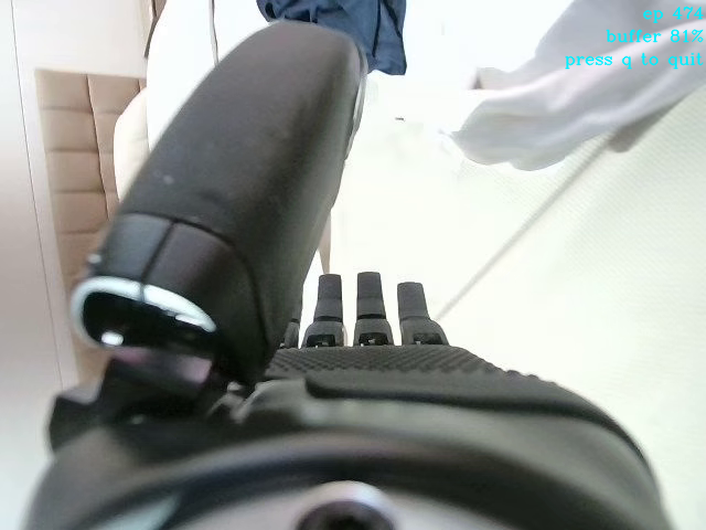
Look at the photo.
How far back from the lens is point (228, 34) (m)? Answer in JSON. {"value_m": 0.736}
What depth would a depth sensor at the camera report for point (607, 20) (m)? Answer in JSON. {"value_m": 0.223}
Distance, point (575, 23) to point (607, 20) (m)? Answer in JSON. {"value_m": 0.019}
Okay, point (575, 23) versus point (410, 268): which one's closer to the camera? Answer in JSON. {"value": "point (575, 23)"}
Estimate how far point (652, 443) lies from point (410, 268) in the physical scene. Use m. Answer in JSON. {"value_m": 0.251}
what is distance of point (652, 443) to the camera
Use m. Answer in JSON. {"value_m": 0.247}
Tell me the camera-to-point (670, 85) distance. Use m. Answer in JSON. {"value_m": 0.205}
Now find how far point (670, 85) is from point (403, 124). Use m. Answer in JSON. {"value_m": 0.231}
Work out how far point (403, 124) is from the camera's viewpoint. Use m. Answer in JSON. {"value_m": 0.396}
